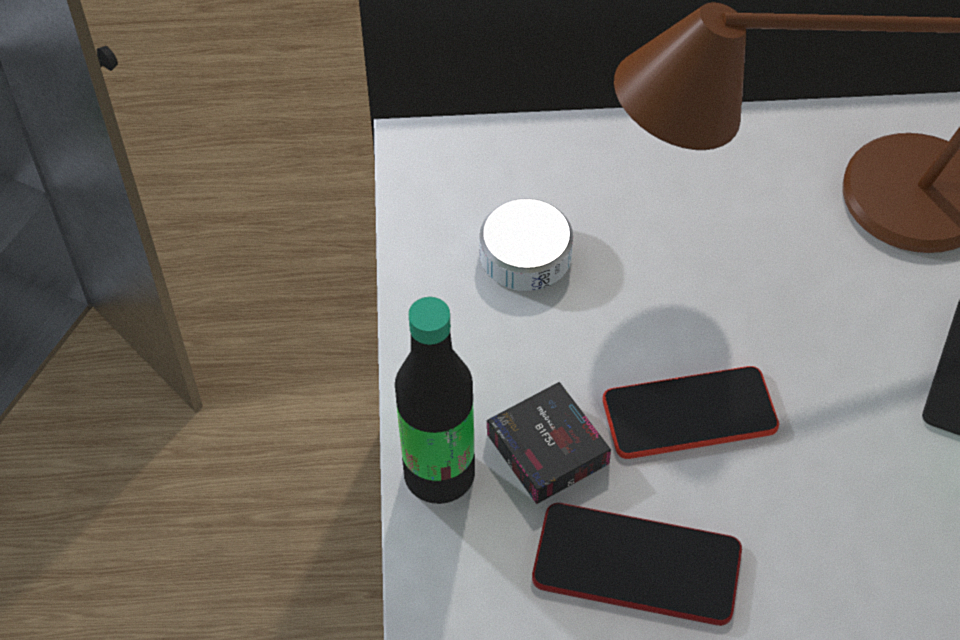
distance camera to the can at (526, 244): 137 cm
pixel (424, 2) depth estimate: 153 cm
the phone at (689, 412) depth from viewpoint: 130 cm
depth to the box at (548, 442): 127 cm
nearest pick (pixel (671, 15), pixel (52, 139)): pixel (671, 15)
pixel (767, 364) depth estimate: 134 cm
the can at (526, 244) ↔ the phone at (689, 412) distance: 21 cm
